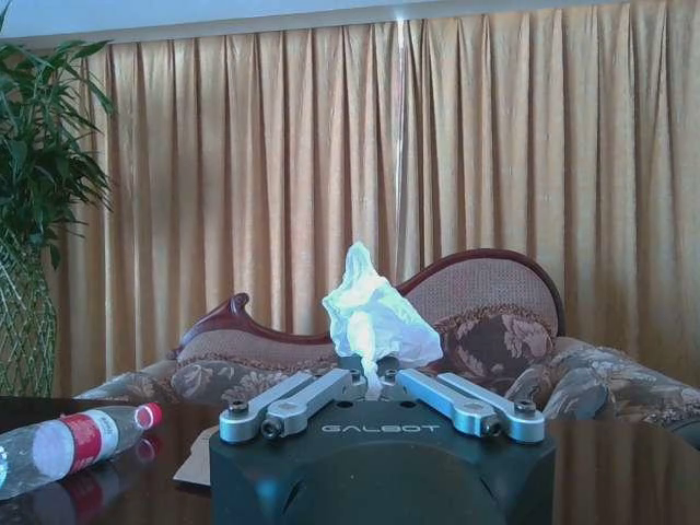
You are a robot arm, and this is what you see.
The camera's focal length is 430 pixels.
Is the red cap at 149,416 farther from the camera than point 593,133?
No.
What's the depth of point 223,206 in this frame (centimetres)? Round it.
About 250cm.
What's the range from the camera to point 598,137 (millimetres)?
About 2255mm.
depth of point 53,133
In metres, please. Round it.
About 1.98m.
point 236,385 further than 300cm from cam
No.
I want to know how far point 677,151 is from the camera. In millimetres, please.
About 2208mm.
